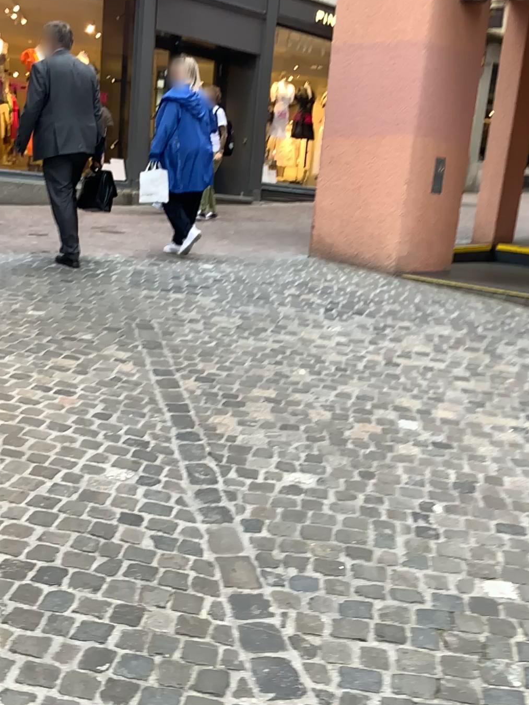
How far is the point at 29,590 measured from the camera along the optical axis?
230cm

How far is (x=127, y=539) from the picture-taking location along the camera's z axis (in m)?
2.65

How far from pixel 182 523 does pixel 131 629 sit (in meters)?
0.62

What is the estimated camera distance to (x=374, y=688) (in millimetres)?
2080

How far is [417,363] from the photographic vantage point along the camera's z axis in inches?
190

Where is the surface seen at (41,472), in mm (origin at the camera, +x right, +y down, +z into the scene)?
(-797, 431, 2999)

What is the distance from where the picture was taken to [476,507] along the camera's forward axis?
10.1ft

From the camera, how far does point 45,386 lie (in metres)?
3.85

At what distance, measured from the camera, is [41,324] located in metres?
4.88

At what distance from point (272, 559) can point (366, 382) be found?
1.90 metres

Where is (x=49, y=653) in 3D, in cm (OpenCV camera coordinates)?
(-54, 75, 207)

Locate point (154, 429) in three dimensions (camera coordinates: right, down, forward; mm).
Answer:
(-462, 327, 3543)

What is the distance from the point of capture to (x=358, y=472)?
3298 mm

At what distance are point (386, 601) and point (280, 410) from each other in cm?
156

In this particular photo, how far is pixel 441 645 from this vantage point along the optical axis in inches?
89.2
